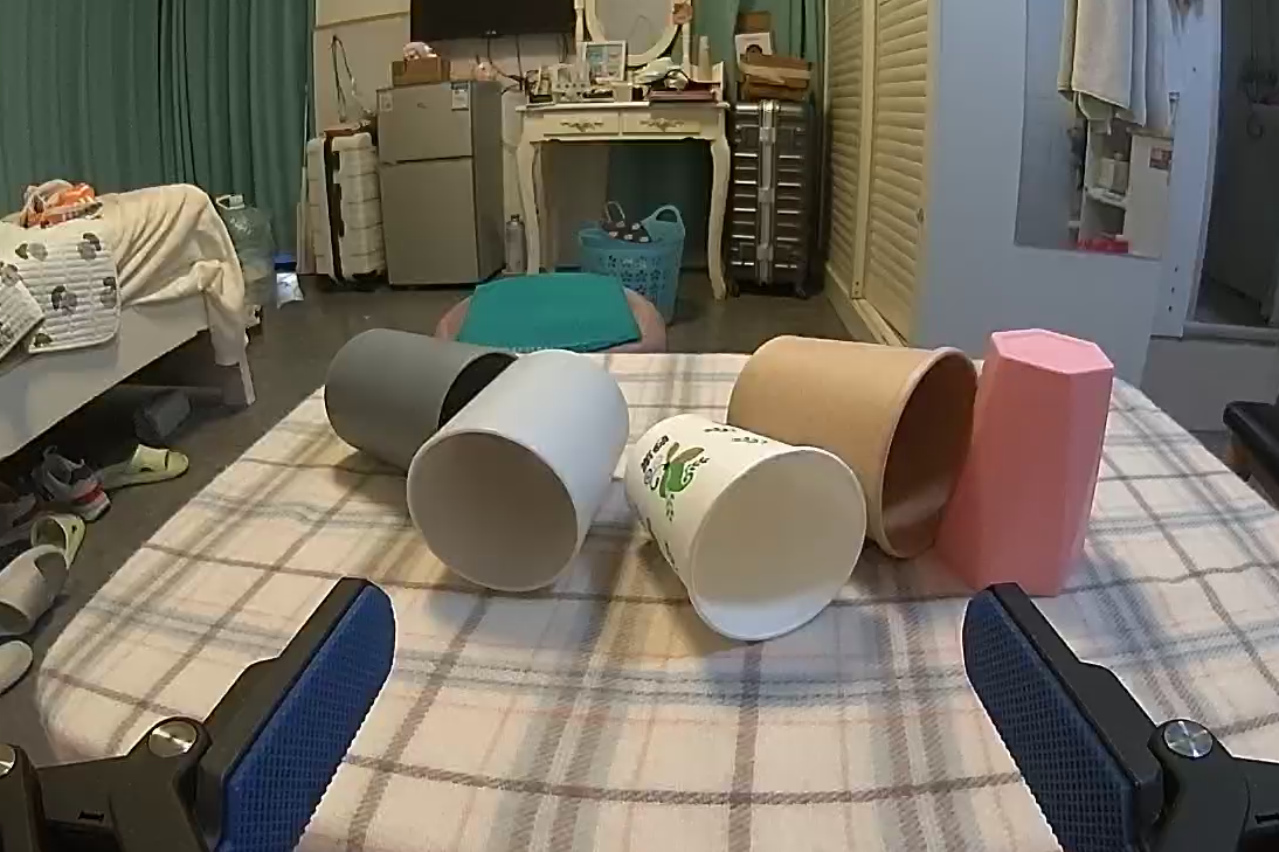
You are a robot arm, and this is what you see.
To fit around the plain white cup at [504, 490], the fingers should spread 6.4 cm.
